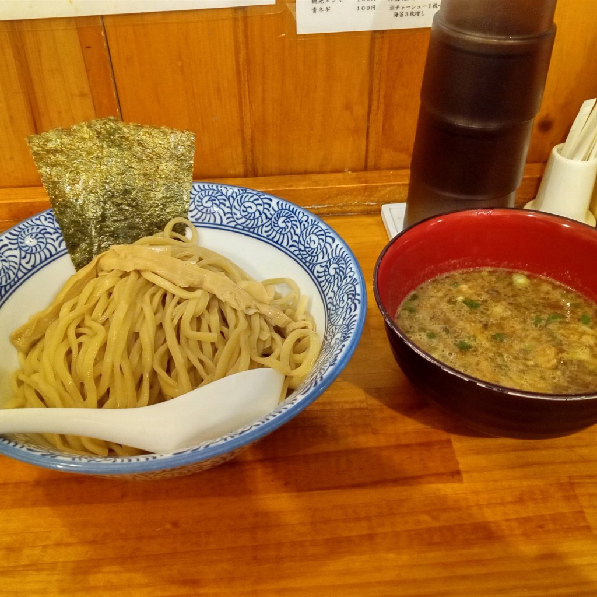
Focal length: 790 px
the nori seaweed sheet @ (114, 181) width (mm): 90
